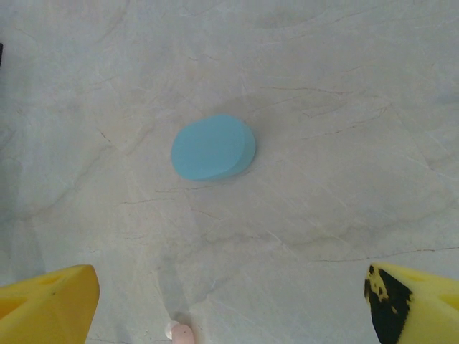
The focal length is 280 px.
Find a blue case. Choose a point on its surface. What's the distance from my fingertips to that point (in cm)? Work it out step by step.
Where the fingertips would meet: at (230, 279), depth ~ 9.3 cm
Blue case: at (214, 147), depth ~ 18.6 cm
Ahead = object depth - fingertip depth = 18.6 - 9.3 = 9.3 cm
Right of the fingertips ~ -0.9 cm
Down from the fingertips ~ -5.2 cm
Distance = sqrt(ahead**2 + right**2 + down**2) = sqrt(9.3**2 + (-0.9)**2 + (-5.2)**2) = 10.7 cm
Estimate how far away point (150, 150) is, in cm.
24.8
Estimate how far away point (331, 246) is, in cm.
16.6
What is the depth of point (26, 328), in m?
0.063
